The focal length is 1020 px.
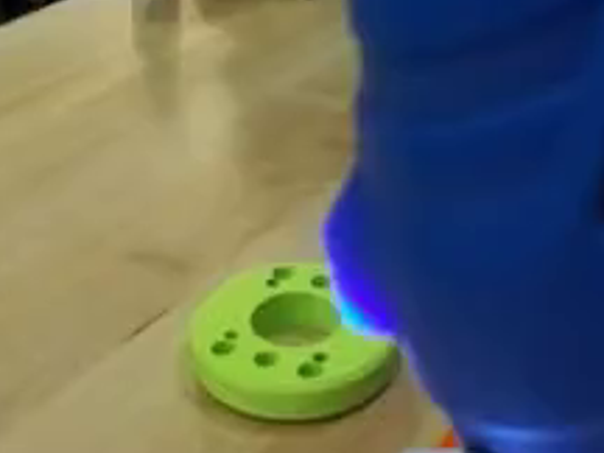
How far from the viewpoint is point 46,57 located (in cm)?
70.7

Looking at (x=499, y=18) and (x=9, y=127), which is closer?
(x=499, y=18)

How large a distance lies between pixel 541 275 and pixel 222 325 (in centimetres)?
33.0

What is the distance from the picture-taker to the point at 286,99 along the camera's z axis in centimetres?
65.2

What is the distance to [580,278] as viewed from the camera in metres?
0.103

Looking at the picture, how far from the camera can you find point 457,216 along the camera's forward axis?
0.351 ft

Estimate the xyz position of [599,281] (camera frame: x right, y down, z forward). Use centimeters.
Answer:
(3.1, 0.6, 10.2)

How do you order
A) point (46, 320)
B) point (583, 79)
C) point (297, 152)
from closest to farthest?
point (583, 79) < point (46, 320) < point (297, 152)

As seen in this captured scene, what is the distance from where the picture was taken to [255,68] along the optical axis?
689 millimetres

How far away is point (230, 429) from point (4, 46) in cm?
41.3

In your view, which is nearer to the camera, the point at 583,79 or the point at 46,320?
the point at 583,79

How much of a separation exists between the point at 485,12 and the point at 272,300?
35.0 cm

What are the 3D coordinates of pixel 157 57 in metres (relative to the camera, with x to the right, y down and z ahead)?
(-0.096, -0.113, 0.707)

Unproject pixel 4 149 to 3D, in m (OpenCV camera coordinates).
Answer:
(-0.168, -0.043, 0.600)

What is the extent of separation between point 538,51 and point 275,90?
1.866 ft

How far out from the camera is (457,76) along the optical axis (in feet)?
0.336

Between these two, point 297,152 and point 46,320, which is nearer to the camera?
point 46,320

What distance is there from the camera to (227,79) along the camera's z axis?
677 mm

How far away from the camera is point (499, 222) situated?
104mm

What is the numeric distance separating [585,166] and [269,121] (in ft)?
1.752

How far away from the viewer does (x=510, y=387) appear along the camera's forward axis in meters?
0.115

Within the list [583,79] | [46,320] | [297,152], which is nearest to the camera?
[583,79]

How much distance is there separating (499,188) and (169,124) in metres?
0.534
